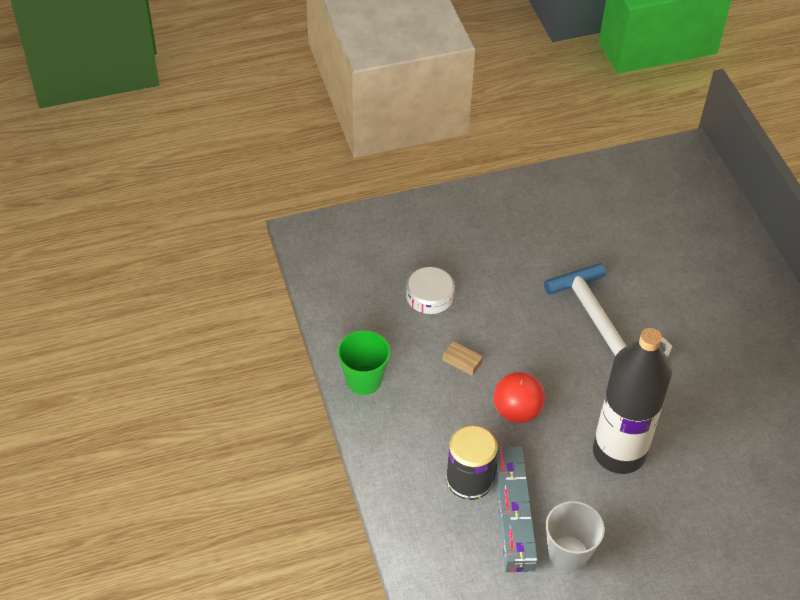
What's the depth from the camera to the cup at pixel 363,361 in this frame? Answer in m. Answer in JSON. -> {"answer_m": 2.3}
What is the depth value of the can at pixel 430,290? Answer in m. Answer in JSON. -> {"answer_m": 2.3}
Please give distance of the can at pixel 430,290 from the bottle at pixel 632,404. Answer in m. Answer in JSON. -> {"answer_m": 0.5}
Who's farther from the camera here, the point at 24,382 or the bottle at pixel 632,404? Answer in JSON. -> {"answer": "point at 24,382"}
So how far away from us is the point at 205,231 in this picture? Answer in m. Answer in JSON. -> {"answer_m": 3.3}
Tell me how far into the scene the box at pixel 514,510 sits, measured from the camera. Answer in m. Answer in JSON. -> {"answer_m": 2.1}
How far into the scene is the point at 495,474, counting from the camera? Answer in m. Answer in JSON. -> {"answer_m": 2.1}
